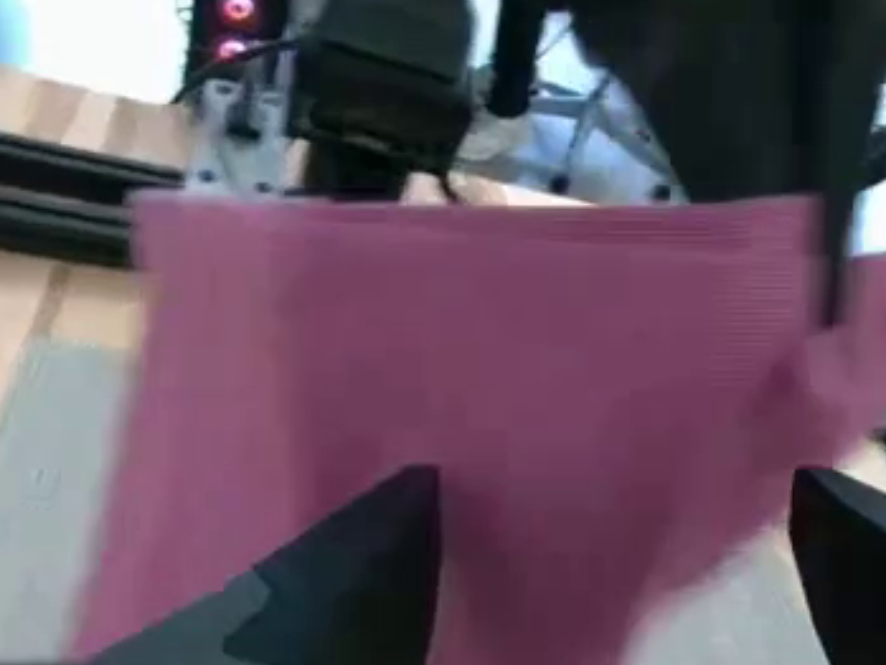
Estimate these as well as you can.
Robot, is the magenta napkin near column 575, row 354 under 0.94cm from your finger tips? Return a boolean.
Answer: false
